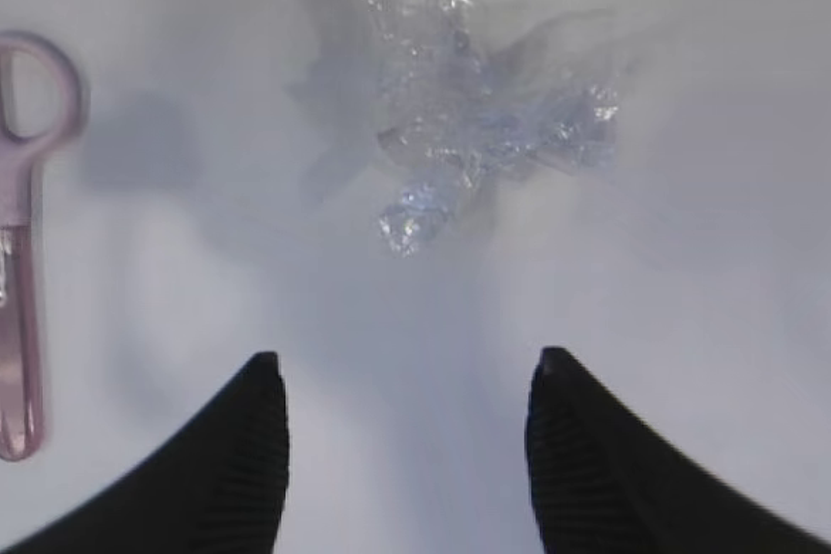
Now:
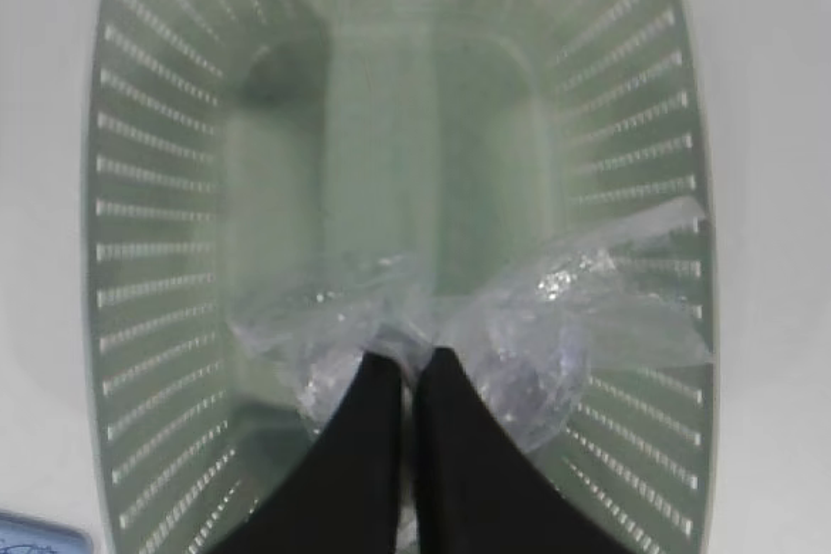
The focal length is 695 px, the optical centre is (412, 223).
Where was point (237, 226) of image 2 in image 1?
out of view
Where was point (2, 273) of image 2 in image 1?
out of view
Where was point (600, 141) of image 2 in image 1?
out of view
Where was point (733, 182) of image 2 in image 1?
out of view
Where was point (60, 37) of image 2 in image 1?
out of view
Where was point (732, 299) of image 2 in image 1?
out of view
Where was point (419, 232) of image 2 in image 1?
out of view
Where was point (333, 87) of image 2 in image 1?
out of view
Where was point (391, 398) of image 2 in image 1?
on the gripper
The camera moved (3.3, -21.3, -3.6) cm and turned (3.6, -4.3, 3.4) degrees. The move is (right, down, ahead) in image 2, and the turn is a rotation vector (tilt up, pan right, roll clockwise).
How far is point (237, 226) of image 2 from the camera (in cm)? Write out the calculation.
Same point in image 1: out of view, so can't triangulate
Depth ~ 26.2 cm
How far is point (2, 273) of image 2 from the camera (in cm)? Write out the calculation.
Same point in image 1: out of view, so can't triangulate
Depth ~ 25.7 cm
